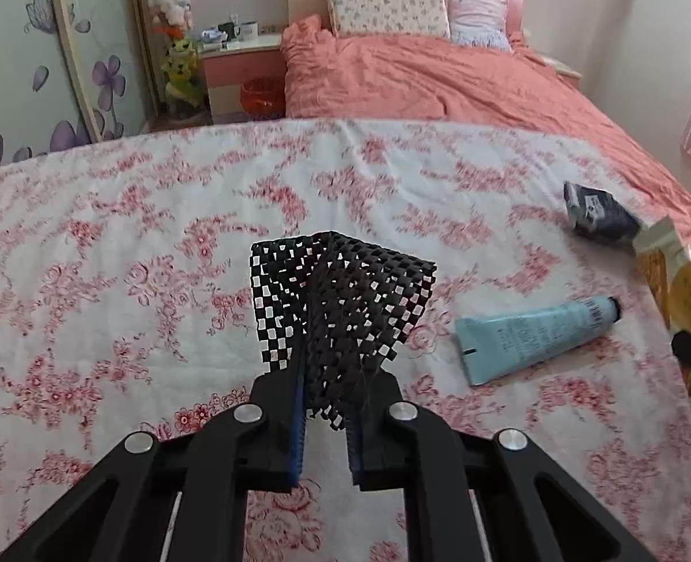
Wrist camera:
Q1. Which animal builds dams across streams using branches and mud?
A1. The beaver

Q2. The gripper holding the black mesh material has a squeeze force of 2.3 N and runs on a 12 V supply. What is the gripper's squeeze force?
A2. 2.3 N

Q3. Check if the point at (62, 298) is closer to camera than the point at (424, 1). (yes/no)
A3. yes

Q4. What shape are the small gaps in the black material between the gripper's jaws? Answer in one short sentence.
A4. The small gaps are roughly square.

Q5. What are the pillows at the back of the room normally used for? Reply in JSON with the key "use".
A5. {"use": "resting the head on while sleeping"}

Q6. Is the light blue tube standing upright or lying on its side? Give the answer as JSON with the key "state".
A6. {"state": "lying on its side"}

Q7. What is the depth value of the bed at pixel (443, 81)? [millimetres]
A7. The camera is 1182mm from the bed at pixel (443, 81).

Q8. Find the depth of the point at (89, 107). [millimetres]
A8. Looks like 1085mm.

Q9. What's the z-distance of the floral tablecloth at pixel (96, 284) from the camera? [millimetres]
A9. The depth is 192mm.

